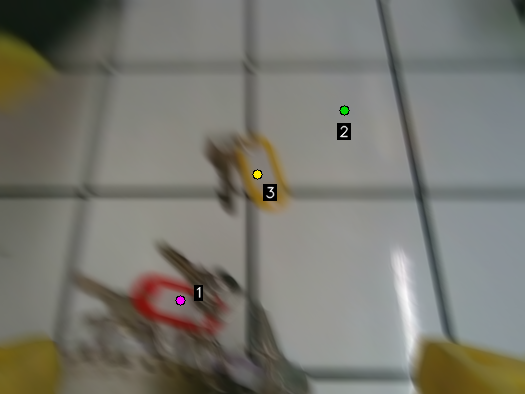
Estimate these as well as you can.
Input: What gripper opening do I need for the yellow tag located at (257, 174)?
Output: About 2.4 cm.
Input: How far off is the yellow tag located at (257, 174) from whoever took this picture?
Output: About 22.1 cm from the camera.
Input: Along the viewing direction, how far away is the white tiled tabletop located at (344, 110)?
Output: 24.0 cm.
